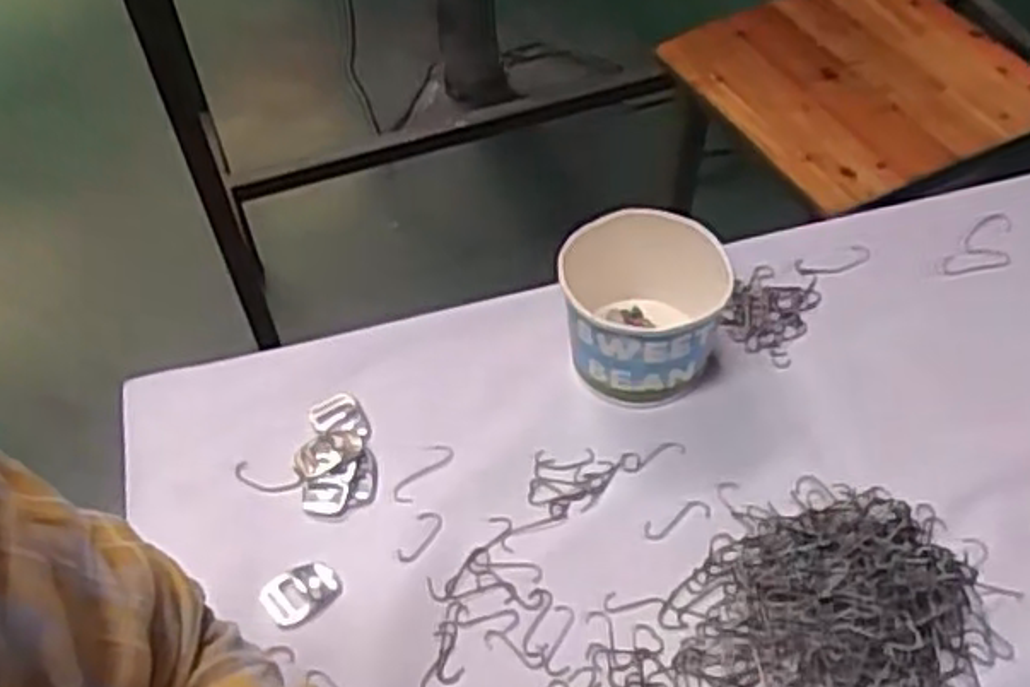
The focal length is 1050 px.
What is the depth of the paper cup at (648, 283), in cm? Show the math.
Endpoints: (644, 206), (644, 403)
Real span ≈ 11.3 cm
Span in pixels = 403 - 206 = 197 px
Distance from the camera = focal length × real span / span in pixels = 1050 × 11.3 / 197 = 60.2 cm
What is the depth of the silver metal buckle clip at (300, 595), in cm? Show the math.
Endpoints: (268, 615), (335, 571)
Real span ≈ 4.2 cm
Span in pixels = √((335 - 268)² + (615 - 571)²) = 80 px
Distance from the camera = focal length × real span / span in pixels = 1050 × 4.2 / 80 = 55.1 cm
